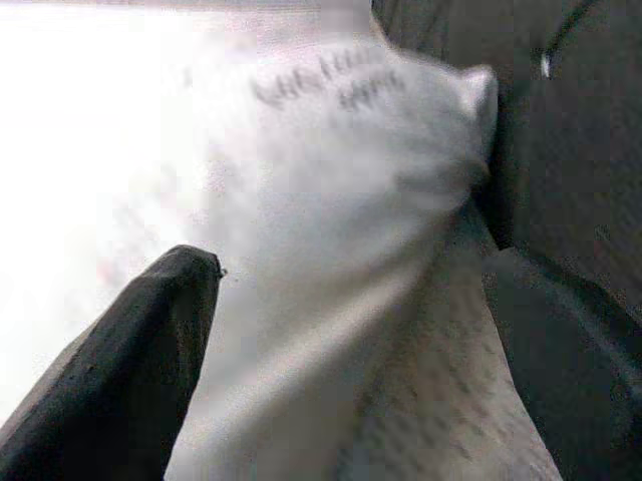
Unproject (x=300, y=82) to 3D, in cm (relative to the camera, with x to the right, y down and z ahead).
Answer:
(-1.6, -11.6, 31.2)

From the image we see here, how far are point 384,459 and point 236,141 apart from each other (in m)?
0.22

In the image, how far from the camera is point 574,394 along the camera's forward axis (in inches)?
2.77

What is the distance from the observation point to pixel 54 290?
172 mm

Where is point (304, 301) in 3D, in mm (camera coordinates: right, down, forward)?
(-8, 31, 197)

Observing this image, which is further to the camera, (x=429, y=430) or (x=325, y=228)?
(x=429, y=430)

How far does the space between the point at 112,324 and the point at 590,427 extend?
78 mm

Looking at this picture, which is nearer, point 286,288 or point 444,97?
point 286,288

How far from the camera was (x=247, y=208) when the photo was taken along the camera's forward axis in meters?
0.21

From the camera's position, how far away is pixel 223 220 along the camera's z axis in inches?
8.08

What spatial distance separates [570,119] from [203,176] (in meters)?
0.27

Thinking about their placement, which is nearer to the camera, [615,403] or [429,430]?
[615,403]

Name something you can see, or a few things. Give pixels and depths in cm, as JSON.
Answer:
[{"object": "pillow", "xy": [331, 180], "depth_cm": 24.6}]

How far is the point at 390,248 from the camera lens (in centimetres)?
24.7

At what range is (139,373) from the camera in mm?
62

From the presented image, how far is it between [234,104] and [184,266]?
0.22 meters

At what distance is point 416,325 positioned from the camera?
34.6 centimetres

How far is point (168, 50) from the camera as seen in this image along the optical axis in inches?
34.54
